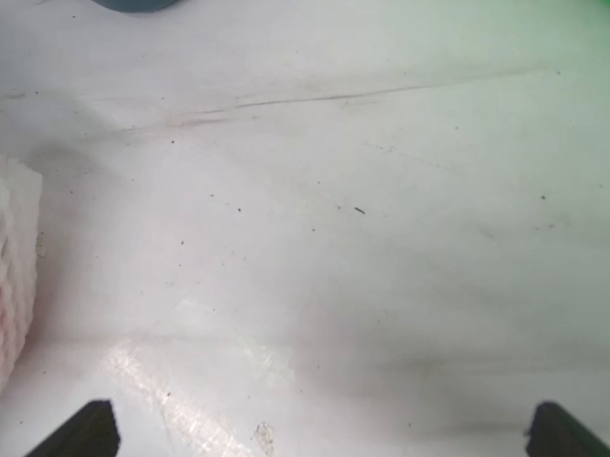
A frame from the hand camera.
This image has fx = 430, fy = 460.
Give me the range from the camera to point 392,374. Use a full sentence. -> As far as I can tell, point 392,374 is 6.7 inches from the camera.
Could you estimate how far point 78,182 is from the camera? Use a full sentence. -> From the viewpoint of this photo, point 78,182 is 8.4 inches away.
Tell me the distance from the camera to point 378,9. Use a full sentence. -> Looking through the camera, point 378,9 is about 7.4 inches away.
Please report the distance between the lens and point 504,116. Use a full sentence. -> Along the camera's viewing axis, point 504,116 is 6.7 inches out.
